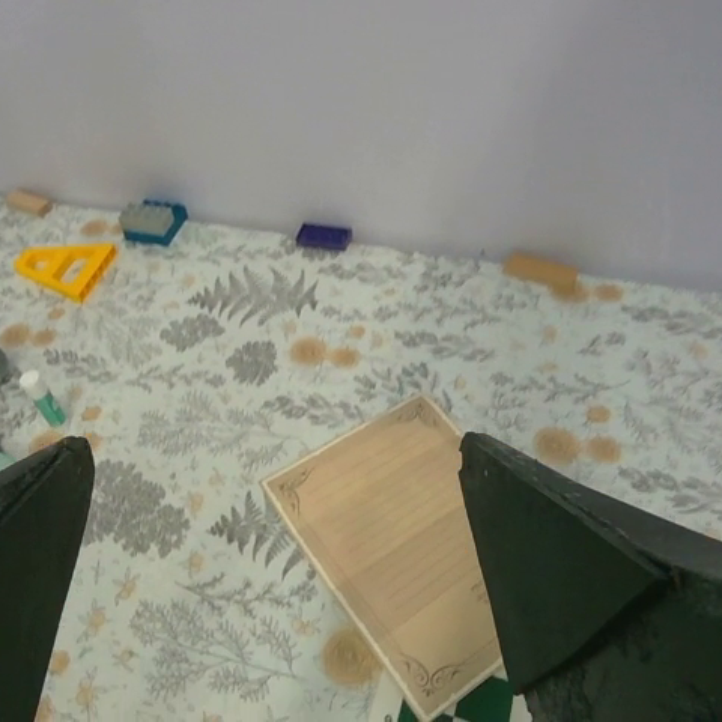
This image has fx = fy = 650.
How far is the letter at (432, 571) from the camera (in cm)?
55.2
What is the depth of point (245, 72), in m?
0.682
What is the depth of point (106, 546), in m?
0.589
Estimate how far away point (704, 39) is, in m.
0.516
